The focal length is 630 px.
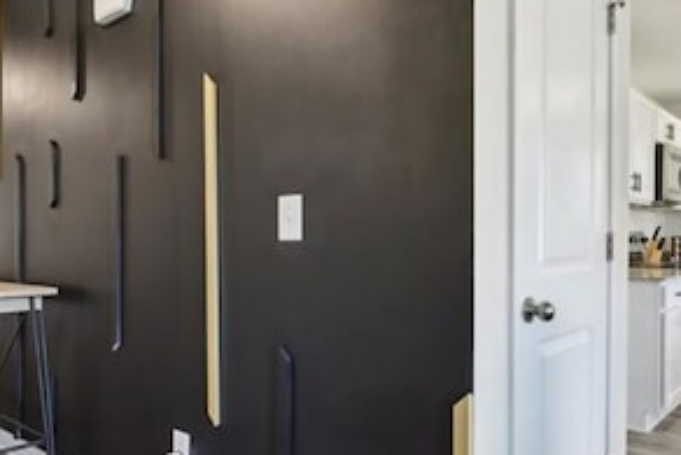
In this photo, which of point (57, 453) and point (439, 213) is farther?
point (57, 453)

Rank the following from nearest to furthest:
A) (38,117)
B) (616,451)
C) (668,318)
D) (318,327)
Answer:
(318,327) → (616,451) → (38,117) → (668,318)

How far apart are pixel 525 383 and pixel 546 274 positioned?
0.98 feet

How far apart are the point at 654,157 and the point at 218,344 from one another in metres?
4.09

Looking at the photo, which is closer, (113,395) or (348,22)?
(348,22)

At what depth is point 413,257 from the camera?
1513 millimetres

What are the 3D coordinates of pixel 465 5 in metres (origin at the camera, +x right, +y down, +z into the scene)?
(0.25, -0.48, 1.44)

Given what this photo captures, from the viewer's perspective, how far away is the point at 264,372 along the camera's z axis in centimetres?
182

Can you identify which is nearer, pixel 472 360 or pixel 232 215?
pixel 472 360

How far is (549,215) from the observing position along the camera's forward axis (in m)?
1.75

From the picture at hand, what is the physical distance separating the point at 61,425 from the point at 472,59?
2.27m

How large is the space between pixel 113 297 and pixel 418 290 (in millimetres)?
1330

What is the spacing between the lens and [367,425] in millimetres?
1592

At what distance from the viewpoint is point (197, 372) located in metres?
2.00

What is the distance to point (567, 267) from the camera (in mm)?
1863

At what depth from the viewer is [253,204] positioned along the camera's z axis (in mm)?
1858

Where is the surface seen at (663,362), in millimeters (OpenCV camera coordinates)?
(1743, 763, 3816)

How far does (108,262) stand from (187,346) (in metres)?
0.56

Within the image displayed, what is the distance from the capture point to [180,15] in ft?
6.82

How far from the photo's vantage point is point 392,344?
1.55m

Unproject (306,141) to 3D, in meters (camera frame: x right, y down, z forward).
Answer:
(-0.11, -0.23, 1.73)

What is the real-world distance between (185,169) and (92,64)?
0.78 metres

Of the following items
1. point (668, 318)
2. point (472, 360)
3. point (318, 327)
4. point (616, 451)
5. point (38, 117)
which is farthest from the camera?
point (668, 318)
